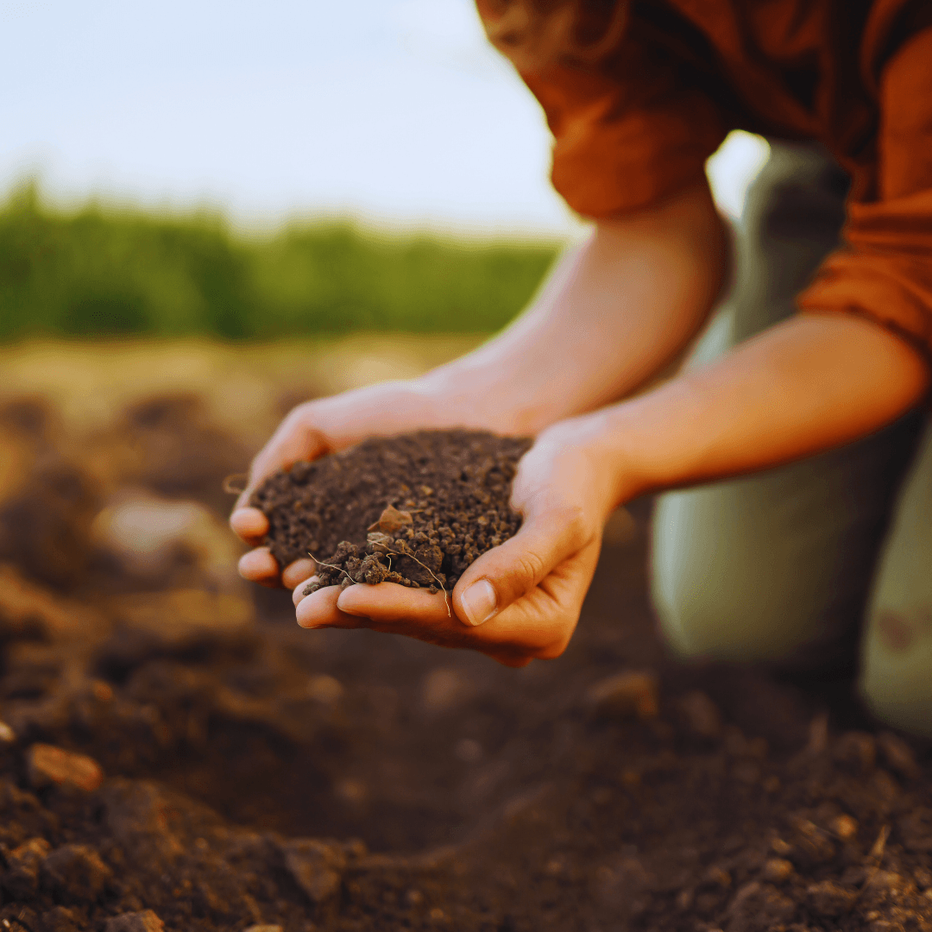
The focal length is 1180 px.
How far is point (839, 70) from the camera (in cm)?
64.6
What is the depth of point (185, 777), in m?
0.671
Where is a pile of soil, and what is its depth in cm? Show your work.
Pixel: (396, 509)
Edge pixels: (270, 528), (511, 487)
Span in pixels = √((511 − 270)² + (528 − 487)²) = 244 px
Real span ≈ 12.0 cm
Depth = focal length × real span ÷ span in pixels = 1180 × 12.0 ÷ 244 = 58.0 cm
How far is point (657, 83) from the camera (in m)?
0.688
